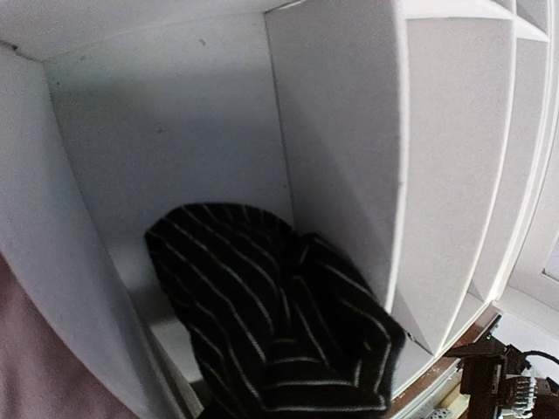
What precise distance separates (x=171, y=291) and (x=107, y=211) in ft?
0.09

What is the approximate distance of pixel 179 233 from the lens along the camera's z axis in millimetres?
75

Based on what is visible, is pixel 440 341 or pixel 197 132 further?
pixel 440 341

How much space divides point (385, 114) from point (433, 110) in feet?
0.22

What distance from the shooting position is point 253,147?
0.08 meters

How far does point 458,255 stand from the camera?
0.11 m

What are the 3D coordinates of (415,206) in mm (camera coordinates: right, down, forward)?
(57, -5, 123)

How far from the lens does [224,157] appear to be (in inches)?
3.05

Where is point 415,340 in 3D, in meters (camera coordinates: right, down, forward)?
(0.074, 0.071, 0.150)

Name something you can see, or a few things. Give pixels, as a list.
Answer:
- black pinstriped fabric underwear (270, 323)

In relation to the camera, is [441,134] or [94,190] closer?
[94,190]

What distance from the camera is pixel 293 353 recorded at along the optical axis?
0.06 metres

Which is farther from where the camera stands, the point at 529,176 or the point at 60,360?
the point at 529,176

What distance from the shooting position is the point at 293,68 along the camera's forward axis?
0.216 feet

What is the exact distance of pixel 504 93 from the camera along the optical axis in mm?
69

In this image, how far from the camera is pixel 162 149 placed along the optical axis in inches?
2.68

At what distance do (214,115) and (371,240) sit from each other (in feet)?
0.16
